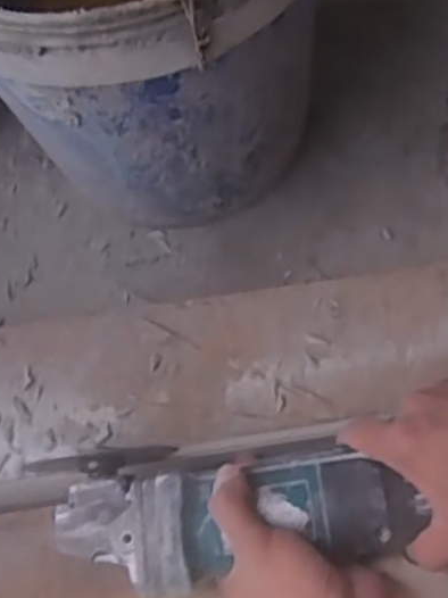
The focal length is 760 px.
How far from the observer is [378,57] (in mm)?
756

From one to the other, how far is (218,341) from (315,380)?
0.267ft

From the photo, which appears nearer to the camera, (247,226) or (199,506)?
(199,506)

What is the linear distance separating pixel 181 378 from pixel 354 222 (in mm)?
221

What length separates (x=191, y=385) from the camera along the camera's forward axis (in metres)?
0.597

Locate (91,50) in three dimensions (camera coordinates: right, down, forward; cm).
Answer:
(-7.5, -14.3, 43.1)

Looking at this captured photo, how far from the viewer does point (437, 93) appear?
2.395ft

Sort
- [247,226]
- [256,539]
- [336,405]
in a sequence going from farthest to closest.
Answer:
[247,226], [336,405], [256,539]

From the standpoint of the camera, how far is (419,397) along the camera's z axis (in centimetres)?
47.4

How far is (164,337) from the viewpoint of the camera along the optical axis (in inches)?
24.09

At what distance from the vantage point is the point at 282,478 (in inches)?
19.26

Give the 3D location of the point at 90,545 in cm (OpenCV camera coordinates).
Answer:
(-7.8, 14.4, 48.8)

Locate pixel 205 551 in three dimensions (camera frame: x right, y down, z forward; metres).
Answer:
(-0.009, 0.148, 0.480)

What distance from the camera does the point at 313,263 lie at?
68.9 cm

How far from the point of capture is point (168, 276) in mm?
705

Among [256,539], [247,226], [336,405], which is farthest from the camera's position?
[247,226]

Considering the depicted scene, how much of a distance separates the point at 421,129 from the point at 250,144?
0.208 meters

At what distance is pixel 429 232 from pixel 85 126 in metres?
0.327

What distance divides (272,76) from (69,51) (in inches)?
6.63

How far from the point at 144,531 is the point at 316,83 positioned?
0.461 meters

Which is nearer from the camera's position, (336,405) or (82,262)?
(336,405)

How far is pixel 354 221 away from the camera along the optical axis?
27.38 inches
